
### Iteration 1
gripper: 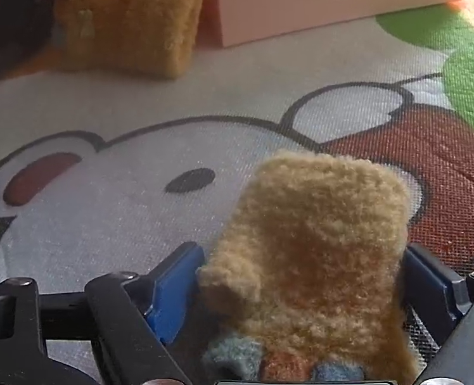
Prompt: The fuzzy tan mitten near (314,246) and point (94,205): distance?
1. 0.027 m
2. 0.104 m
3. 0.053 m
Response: 2


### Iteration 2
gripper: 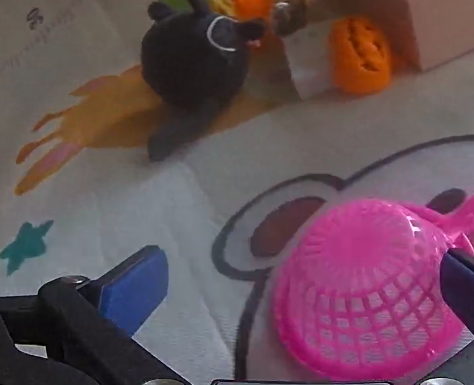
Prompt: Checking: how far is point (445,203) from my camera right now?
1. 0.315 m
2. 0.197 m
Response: 2

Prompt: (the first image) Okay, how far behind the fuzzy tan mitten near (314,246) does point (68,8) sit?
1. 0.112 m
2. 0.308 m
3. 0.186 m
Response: 1

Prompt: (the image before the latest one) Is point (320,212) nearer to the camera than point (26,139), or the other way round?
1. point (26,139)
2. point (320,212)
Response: 2

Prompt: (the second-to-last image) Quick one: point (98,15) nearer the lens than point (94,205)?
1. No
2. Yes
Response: 1

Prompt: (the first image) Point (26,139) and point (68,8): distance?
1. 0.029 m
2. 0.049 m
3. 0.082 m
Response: 3

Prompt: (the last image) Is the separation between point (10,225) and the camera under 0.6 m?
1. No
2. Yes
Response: 2

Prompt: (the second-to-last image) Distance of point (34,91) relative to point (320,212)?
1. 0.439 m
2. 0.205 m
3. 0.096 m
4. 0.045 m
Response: 2

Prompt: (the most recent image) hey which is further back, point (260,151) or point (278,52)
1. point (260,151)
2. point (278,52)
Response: 2

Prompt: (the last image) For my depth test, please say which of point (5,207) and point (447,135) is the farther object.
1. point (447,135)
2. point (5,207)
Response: 2

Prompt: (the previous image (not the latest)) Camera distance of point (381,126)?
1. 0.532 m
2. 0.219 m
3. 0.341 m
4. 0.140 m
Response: 2

